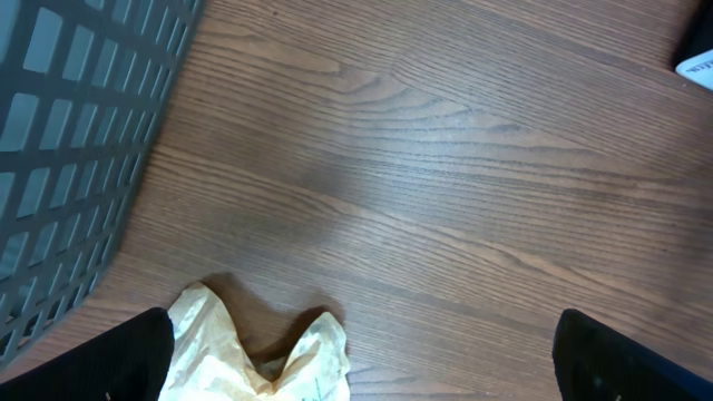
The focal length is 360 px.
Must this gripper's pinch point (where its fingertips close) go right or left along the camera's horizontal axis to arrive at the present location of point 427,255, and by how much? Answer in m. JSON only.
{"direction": "right", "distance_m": 0.070}

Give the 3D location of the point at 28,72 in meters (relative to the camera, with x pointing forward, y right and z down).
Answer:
(0.149, -0.138, -0.054)

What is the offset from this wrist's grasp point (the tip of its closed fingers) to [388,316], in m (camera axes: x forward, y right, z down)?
(0.281, 0.031, 0.086)

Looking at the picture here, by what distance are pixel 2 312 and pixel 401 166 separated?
0.983 feet

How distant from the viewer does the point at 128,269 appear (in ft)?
1.17

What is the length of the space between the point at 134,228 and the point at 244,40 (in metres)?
0.21

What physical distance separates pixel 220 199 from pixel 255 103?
0.325 feet

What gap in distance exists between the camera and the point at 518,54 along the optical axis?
1.135 feet

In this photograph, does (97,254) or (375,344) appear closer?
(97,254)

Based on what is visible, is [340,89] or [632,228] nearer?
[340,89]

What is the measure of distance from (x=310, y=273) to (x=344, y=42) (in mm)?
225

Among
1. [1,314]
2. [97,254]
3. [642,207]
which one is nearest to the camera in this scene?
[1,314]

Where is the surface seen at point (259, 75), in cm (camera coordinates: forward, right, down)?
(33.6, -9.4, -11.8)

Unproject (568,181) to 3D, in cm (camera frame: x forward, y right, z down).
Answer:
(36.7, 21.3, -2.1)

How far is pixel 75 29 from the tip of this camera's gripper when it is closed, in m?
0.19

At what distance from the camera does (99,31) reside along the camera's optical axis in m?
0.18

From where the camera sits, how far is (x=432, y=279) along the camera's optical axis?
0.37 m

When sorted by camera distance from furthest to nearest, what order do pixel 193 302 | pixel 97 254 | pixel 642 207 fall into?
pixel 642 207 > pixel 193 302 > pixel 97 254

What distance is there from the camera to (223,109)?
0.34 meters

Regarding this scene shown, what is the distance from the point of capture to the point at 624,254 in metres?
0.38

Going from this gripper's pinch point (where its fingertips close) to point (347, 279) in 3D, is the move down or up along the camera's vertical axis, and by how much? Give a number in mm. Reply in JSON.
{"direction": "down", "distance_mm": 45}

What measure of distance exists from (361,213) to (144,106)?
20.4 cm

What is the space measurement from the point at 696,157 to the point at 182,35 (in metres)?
0.50

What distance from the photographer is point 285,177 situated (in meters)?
0.35

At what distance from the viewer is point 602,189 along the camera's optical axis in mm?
370

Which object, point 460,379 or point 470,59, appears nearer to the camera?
point 470,59

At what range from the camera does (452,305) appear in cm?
37.9
